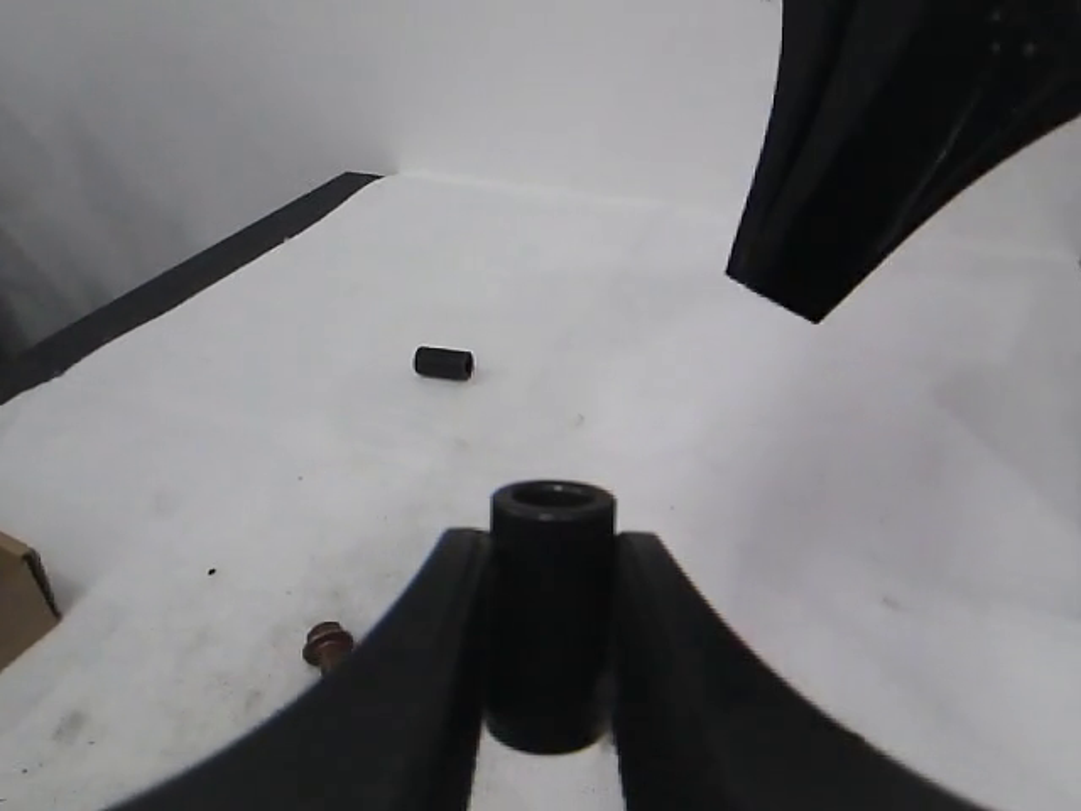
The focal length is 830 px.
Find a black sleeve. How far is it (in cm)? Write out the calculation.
Pixel: (551, 609)
Opposite edges: (546, 754), (554, 481)
Apparent size = √((554 - 546)² + (754 - 481)²) = 273 px
Physical size ≈ 3.5 cm
Depth = focal length × physical size / apparent size = 830 × 3.5 / 273 = 10.6 cm
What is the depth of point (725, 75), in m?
0.620
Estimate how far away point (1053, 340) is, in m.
0.505
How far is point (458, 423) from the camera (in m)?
0.473
